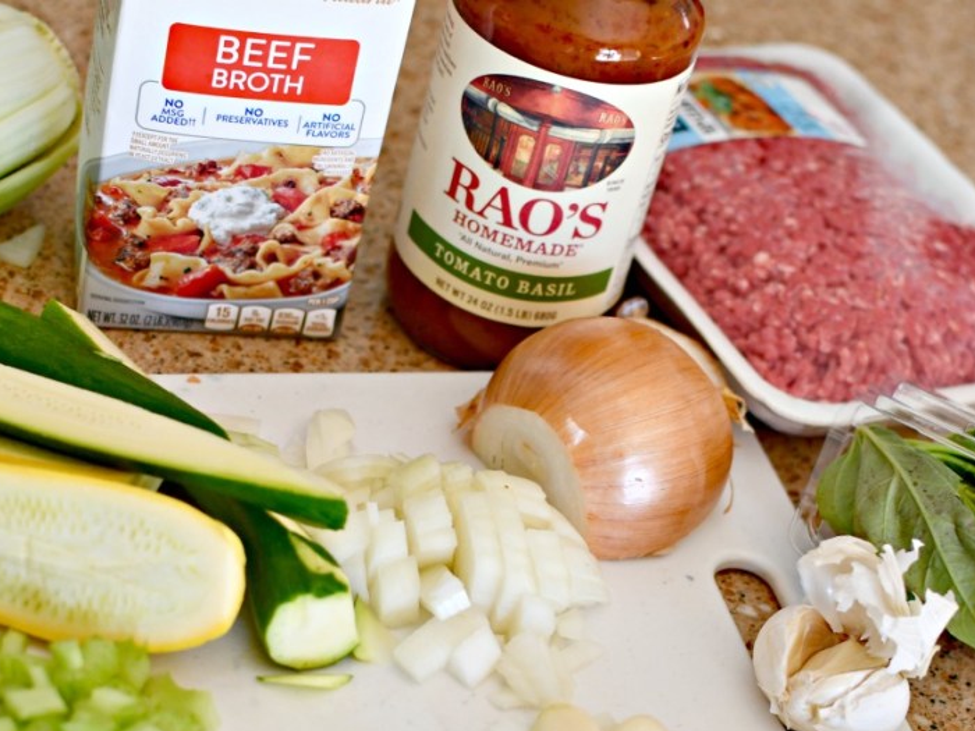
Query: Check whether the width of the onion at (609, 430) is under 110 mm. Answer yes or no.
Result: Yes.
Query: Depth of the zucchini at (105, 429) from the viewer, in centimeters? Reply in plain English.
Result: The z-distance from the camera to the zucchini at (105, 429) is 66.4 cm.
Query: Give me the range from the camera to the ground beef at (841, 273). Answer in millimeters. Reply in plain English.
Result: The estimated depth of the ground beef at (841, 273) from the camera is 847 mm.
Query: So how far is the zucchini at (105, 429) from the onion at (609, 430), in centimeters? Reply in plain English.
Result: The distance from the zucchini at (105, 429) to the onion at (609, 430) is 16.2 cm.
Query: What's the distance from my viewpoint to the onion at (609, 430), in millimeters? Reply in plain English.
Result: The onion at (609, 430) appears at a camera distance of 715 mm.
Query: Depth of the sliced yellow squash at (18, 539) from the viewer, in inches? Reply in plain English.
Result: From the lens, the sliced yellow squash at (18, 539) is about 25.4 in away.
